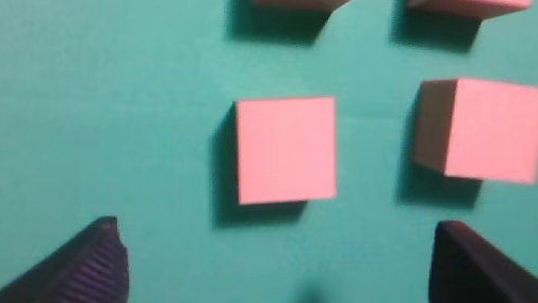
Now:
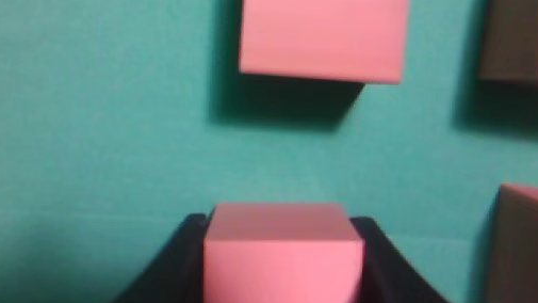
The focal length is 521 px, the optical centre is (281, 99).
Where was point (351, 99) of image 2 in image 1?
[322, 22]
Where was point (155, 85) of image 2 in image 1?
[187, 13]
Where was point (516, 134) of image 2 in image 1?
[432, 46]
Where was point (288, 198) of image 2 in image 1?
[281, 91]
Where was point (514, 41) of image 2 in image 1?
out of view
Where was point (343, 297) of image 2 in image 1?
[323, 132]
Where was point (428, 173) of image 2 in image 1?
[375, 73]
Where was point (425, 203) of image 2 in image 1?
[373, 93]
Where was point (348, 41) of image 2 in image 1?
out of view
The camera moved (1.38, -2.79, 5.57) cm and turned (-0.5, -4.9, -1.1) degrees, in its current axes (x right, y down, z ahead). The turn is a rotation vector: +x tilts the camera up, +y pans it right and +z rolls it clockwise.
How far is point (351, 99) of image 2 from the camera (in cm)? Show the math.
Match in image 1: (322, 22)
Lens distortion: small
Corrected for the turn = (322, 22) rotated by (0.5, 4.9, 1.1) degrees = (369, 18)
Shift in y = 18 - 99 = -81 px
Pixels from centre = 18 - 99 = -81 px
Depth = (focal length * move down - pixels from centre * move ahead) / shift = (521 * (-2.79) - (-81) * 5.57) / (-81) = (-1453.59 - (-451.17)) / (-81) = -1002.42 / (-81) = 12.4 cm
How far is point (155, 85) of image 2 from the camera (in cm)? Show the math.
Match in image 1: (187, 13)
Lens distortion: small
Corrected for the turn = (187, 13) rotated by (0.5, 4.9, 1.1) degrees = (234, 8)
Shift in x = 234 - 155 = 79 px
Pixels from centre = 234 - 281 = -47 px
Depth = (focal length * move right - pixels from centre * move ahead) / shift = (521 * 1.38 - (-47) * 5.57) / 79 = (718.98 - (-261.79)) / 79 = 980.77 / 79 = 12.4 cm
